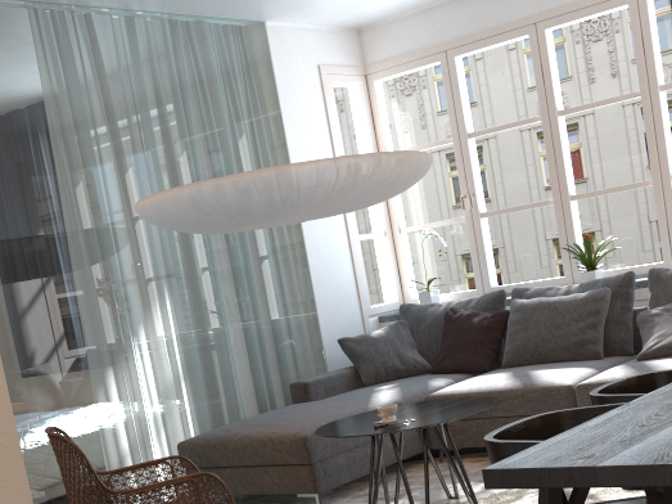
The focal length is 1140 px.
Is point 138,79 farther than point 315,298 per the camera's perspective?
No

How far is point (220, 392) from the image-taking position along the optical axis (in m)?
6.74

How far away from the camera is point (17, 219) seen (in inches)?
232

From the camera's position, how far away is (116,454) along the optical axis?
6096 millimetres

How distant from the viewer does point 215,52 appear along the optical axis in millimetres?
7148

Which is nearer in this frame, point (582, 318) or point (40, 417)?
point (40, 417)

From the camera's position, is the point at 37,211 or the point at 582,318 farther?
the point at 582,318

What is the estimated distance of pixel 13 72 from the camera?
19.8 ft

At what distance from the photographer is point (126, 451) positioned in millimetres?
6150

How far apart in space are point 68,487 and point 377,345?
281 cm

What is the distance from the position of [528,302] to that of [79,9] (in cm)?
297

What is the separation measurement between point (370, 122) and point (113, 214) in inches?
96.8

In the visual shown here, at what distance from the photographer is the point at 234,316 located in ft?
22.7

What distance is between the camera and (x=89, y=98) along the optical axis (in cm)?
637

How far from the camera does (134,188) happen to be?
6.50 metres

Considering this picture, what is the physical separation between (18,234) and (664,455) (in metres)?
4.28

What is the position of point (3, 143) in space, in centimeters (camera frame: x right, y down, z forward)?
(-166, -53, 591)

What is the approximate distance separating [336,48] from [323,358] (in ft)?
7.03

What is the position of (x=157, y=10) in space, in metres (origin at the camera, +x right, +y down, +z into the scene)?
(-1.01, -1.35, 6.82)

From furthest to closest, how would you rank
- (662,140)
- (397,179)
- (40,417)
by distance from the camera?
(662,140), (40,417), (397,179)

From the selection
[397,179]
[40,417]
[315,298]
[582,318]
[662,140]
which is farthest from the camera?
[315,298]

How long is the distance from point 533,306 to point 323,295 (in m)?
1.54

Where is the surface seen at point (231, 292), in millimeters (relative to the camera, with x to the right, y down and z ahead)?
(-627, 249, 6940)
